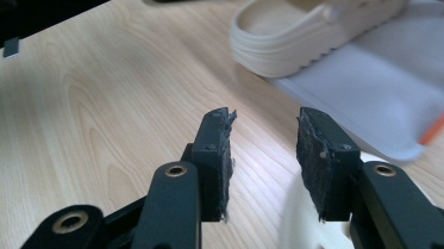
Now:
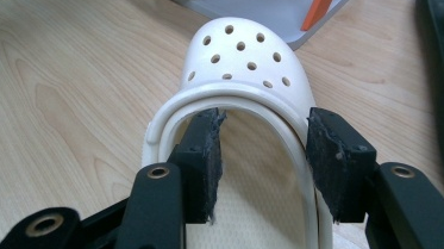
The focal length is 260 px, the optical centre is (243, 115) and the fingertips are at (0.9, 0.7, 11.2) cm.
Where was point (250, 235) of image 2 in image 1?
out of view
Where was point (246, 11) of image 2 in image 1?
[340, 101]
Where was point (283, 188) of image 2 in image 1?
out of view
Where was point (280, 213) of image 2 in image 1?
out of view
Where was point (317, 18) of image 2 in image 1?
[439, 128]
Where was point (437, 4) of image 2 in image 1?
out of view
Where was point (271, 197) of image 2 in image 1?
out of view
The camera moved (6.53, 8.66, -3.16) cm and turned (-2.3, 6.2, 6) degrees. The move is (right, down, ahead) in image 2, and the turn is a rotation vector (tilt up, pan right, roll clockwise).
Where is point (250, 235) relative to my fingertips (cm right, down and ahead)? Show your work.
Match in image 1: out of view, so can't triangulate
Depth ≈ 15.5 cm
Right of the camera = (x − centre x) × depth ÷ focal length = (250 − 243) × 15.5 ÷ 260 = 0.4 cm
Down from the camera = (y − centre y) × depth ÷ focal length = (235 − 115) × 15.5 ÷ 260 = 7.2 cm
From the fingertips = (right, down, depth) − fingertips = (0.4, 7.2, 15.5) − (0.9, 0.7, 11.2) = (-0.5, 6.5, 4.3) cm
Between the fingers? no
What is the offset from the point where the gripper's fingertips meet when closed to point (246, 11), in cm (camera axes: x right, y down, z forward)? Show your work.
Match in image 1: (340, 101)
Lens distortion: small
Corrected for the turn = (340, 101) rotated by (2.3, -6.2, -6) degrees = (307, 83)
Disparity in y = 83 − 11 = 72 px
Pixels from centre = 83 − 115 = -32 px
Depth = (focal length × move down − pixels from centre × move ahead) ÷ disparity = (260 × 8.66 − (-32) × (-3.16)) ÷ 72 = (2251.6 − 101.12) ÷ 72 = 2150.48 ÷ 72 = 29.9 cm
Right of the camera = (x − centre x) × depth ÷ focal length = (246 − 243) × 29.9 ÷ 260 = 0.3 cm
Down from the camera = (y − centre y) × depth ÷ focal length = (11 − 115) × 29.9 ÷ 260 = -12.0 cm
From the fingertips = (right, down, depth) − fingertips = (0.3, -12.0, 29.9) − (0.9, 0.7, 11.2) = (-0.6, -12.7, 18.7) cm
Between the fingers? no
